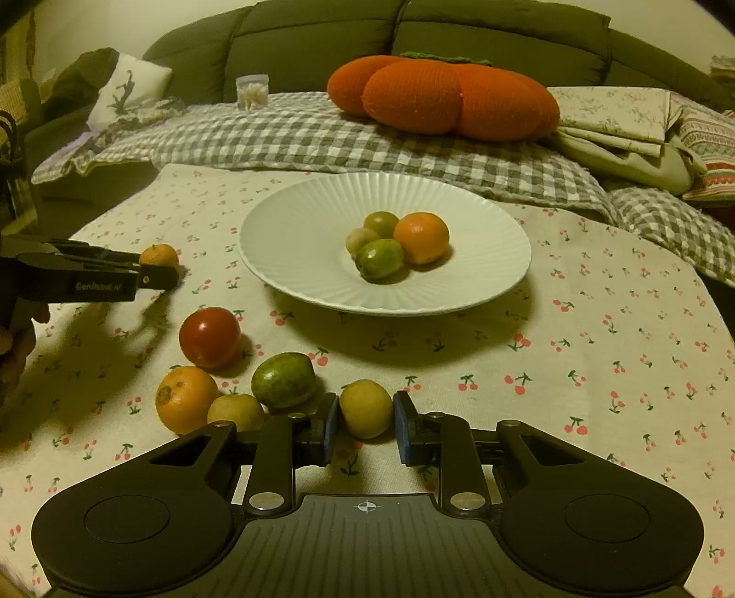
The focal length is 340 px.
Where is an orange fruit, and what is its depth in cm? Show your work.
Pixel: (422, 233)
Endpoints: (410, 213), (435, 260)
Span in pixels = sqrt((435 - 410)^2 + (260 - 213)^2) = 53 px
Real span: about 4.0 cm
Depth = focal length * real span / span in pixels = 340 * 4.0 / 53 = 25.7 cm
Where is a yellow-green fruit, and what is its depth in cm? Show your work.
Pixel: (366, 405)
Endpoints: (356, 380), (377, 435)
Span in pixels = sqrt((377 - 356)^2 + (435 - 380)^2) = 59 px
Real span: about 2.4 cm
Depth = focal length * real span / span in pixels = 340 * 2.4 / 59 = 13.8 cm
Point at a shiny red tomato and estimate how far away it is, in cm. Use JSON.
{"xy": [210, 333], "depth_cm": 17.1}
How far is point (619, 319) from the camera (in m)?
0.224
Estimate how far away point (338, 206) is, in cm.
29.5
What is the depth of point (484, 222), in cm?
26.5
